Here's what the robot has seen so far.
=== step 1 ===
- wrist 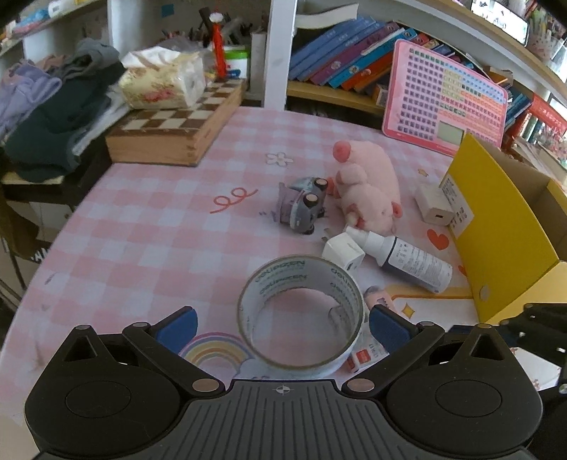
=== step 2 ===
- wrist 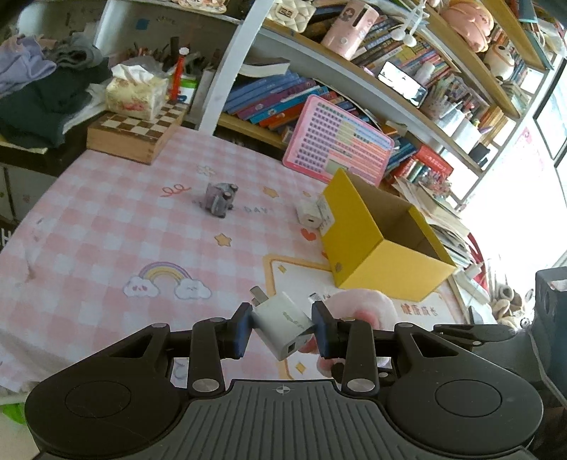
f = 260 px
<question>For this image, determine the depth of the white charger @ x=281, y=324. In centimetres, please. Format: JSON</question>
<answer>{"value_cm": 12.9}</answer>
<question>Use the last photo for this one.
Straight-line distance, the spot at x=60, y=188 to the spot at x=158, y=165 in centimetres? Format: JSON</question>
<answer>{"value_cm": 19.7}</answer>
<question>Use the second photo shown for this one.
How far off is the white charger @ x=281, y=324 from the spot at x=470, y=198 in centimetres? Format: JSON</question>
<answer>{"value_cm": 107.0}</answer>
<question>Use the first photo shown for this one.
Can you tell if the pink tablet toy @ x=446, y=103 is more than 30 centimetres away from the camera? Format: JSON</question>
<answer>{"value": true}</answer>
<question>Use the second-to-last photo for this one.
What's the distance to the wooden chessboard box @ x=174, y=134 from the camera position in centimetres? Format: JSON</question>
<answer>{"value_cm": 29.5}</answer>
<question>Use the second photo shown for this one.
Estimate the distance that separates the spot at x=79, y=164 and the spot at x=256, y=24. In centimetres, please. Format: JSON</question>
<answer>{"value_cm": 47.6}</answer>
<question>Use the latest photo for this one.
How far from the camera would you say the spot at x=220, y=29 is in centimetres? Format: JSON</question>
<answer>{"value_cm": 64.3}</answer>
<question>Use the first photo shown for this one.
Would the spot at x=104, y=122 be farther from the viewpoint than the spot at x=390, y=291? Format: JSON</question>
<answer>{"value": true}</answer>
